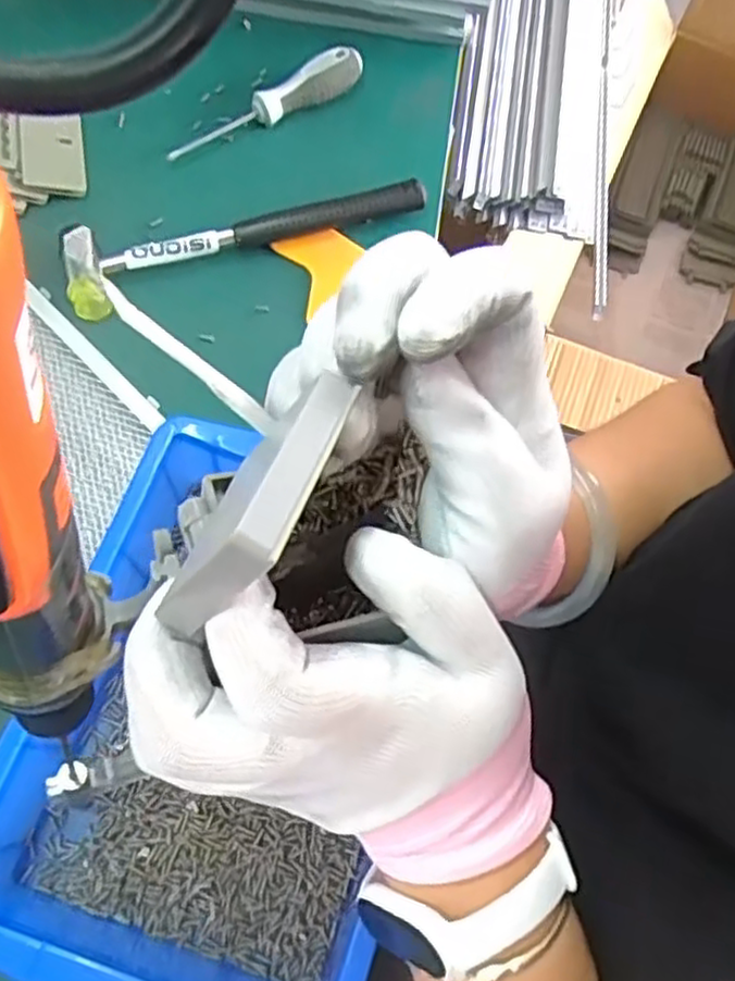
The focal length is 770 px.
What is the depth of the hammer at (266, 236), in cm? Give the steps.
Edges: (61, 254), (426, 202)
Actual size across the line of sight ~ 24.7 cm
Apparent size = sqrt((426 - 61)**2 + (254 - 202)**2) = 369 px
Distance = focal length * actual size / apparent size = 770 * 24.7 / 369 = 51.5 cm
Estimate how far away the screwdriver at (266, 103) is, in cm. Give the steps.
Edges: (168, 162), (361, 56)
Actual size across the line of sight ~ 15.7 cm
Apparent size = sqrt((361 - 168)**2 + (162 - 56)**2) = 220 px
Distance = focal length * actual size / apparent size = 770 * 15.7 / 220 = 55.0 cm
